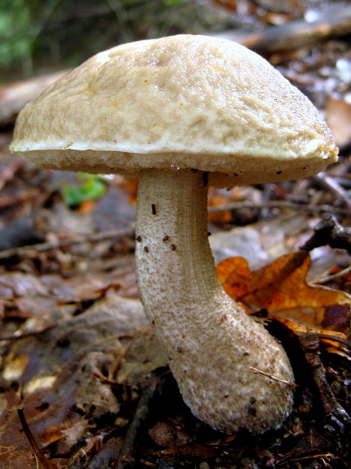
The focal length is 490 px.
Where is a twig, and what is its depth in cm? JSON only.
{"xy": [277, 205], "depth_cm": 23.4}
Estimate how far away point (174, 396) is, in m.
0.161
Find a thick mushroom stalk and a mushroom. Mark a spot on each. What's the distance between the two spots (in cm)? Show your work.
Thick mushroom stalk: pixel (204, 312), depth: about 14.9 cm
Mushroom: pixel (175, 168), depth: about 13.0 cm
Difference across the image: about 4.2 cm
Depth difference = 14.9 - 13.0 = 1.9 cm
Straight-line distance = sqrt(difference across the image^2 + depth difference^2) = sqrt(4.2^2 + 1.9^2) = 4.6 cm
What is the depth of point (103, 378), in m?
0.170
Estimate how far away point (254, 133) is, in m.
0.115
